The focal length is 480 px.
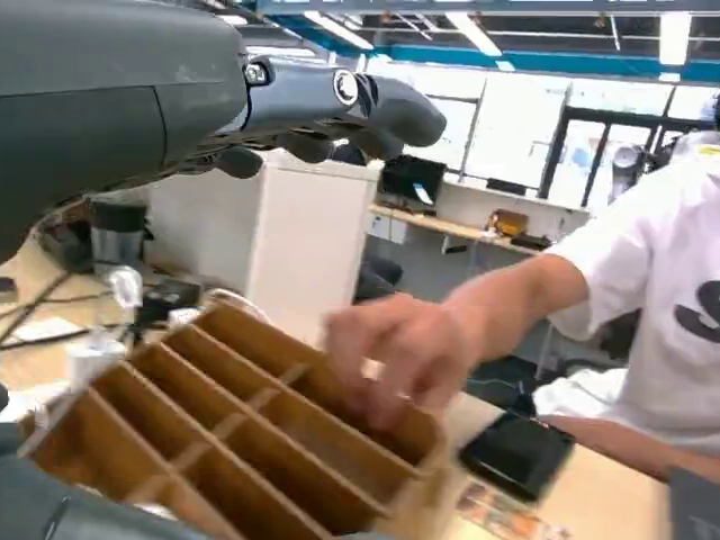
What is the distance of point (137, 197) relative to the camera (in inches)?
28.43

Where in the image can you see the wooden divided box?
[253, 433]

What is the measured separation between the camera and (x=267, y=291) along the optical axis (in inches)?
22.73

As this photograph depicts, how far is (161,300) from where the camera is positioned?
649mm

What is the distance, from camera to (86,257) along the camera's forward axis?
0.772 meters
